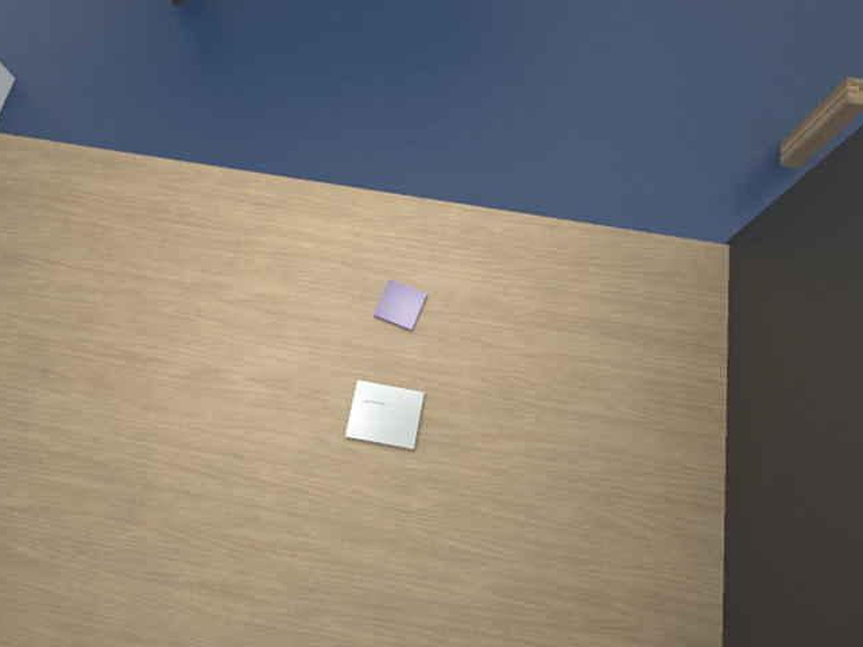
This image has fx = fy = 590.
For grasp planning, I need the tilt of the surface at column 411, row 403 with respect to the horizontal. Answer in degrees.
0
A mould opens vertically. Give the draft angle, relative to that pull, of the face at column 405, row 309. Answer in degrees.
90
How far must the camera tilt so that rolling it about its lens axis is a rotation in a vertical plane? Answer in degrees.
72
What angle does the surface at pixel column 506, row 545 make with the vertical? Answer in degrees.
90
